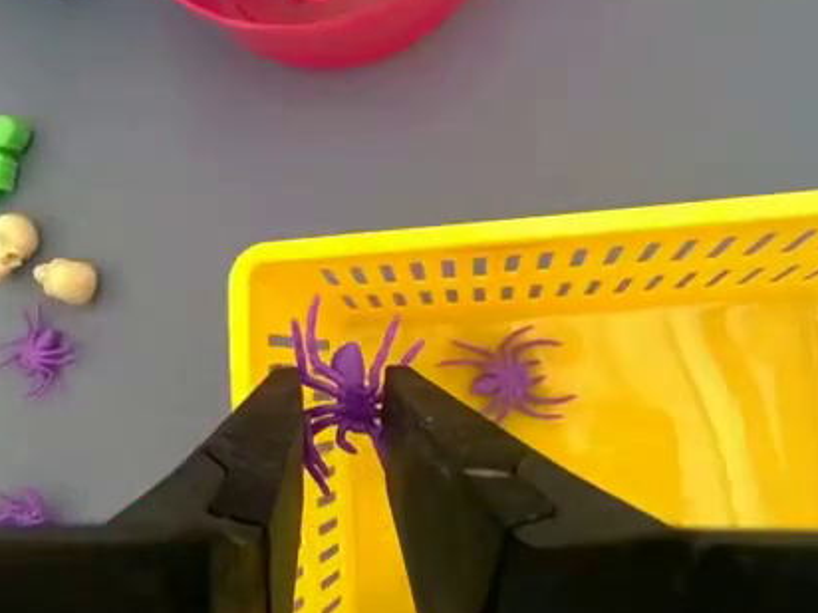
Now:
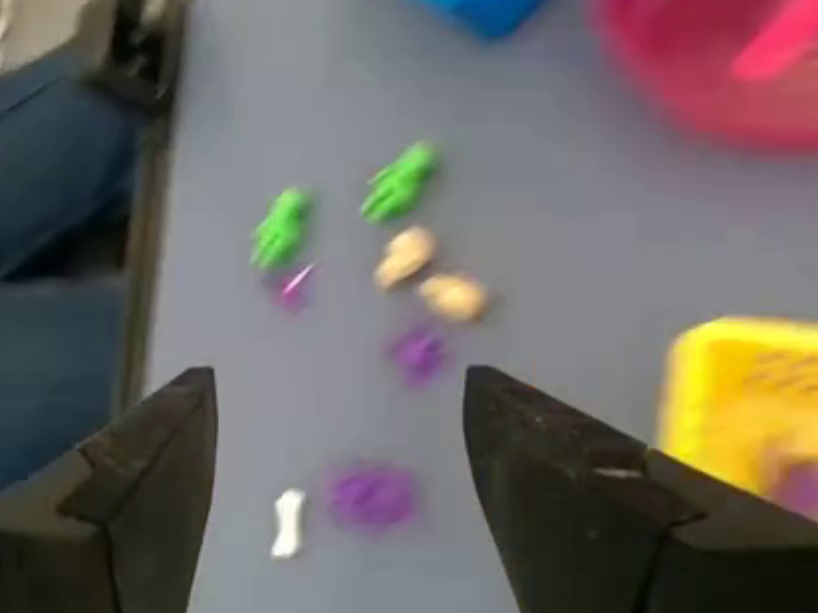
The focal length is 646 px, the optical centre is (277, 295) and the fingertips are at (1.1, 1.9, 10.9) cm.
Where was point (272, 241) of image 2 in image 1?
out of view
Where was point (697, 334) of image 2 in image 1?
[239, 263]
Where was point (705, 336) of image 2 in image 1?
[245, 263]
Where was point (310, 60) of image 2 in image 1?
out of view
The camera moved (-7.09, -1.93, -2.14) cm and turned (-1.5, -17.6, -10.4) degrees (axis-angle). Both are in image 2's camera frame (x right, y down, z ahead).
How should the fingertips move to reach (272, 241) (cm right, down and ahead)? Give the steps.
In image 1: out of view, so can't triangulate
Estimated depth ≈ 30.0 cm
Right of the camera = (x − centre x) × depth ÷ focal length = (272 − 277) × 30.0 ÷ 646 = -0.2 cm
Down from the camera = (y − centre y) × depth ÷ focal length = (241 − 295) × 30.0 ÷ 646 = -2.5 cm
From the fingertips = (right, down, depth) − fingertips = (-0.2, -2.5, 30.0) − (1.1, 1.9, 10.9) = (-1.3, -4.4, 19.1) cm
Would closing now pinch that exact spot? no
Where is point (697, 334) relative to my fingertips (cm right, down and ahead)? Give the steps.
In image 1: (239, 263)
Lens distortion: small
Without the rotation = (239, 263) rotated by (1.5, 17.6, 10.4) degrees = (448, 257)
Shift in x = 448 − 697 = -249 px
Pixels from centre = 448 − 277 = 171 px
Depth = (focal length × move right − pixels from centre × move ahead) ÷ shift = (646 × (-7.09) − 171 × (-2.14)) ÷ (-249) = (-4580.14 − (-365.94)) ÷ (-249) = -4214.2 ÷ (-249) = 16.9 cm
Right of the camera = (x − centre x) × depth ÷ focal length = (697 − 277) × 16.9 ÷ 646 = 11.0 cm
Down from the camera = (y − centre y) × depth ÷ focal length = (334 − 295) × 16.9 ÷ 646 = 1.0 cm
From the fingertips = (right, down, depth) − fingertips = (11.0, 1.0, 16.9) − (1.1, 1.9, 10.9) = (9.9, -0.9, 6.0) cm
Would closing now pinch that exact spot? no
